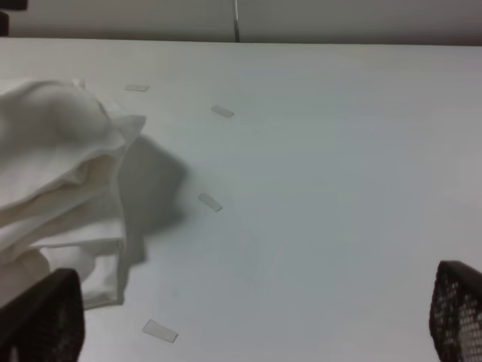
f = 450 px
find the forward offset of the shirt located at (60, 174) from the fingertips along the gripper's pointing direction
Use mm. roughly 213 mm
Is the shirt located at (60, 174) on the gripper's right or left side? left
